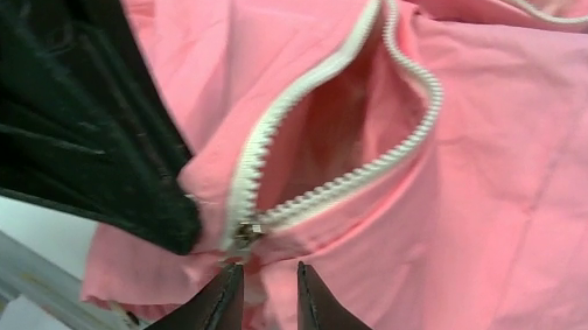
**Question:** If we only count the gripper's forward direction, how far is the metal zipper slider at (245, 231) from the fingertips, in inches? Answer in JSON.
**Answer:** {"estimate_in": 0.4}

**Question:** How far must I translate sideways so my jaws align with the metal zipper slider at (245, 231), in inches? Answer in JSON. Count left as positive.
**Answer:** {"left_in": 0.3}

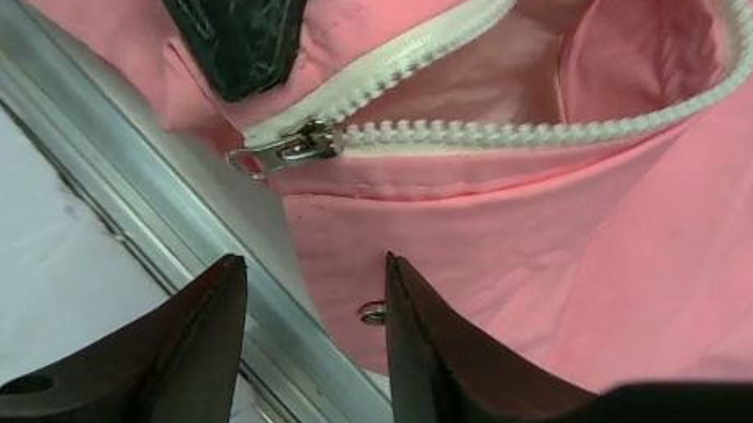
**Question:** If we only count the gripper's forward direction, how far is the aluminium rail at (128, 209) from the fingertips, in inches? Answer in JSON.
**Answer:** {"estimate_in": 4.0}

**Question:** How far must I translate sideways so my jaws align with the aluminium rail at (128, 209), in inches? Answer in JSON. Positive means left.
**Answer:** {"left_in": 3.7}

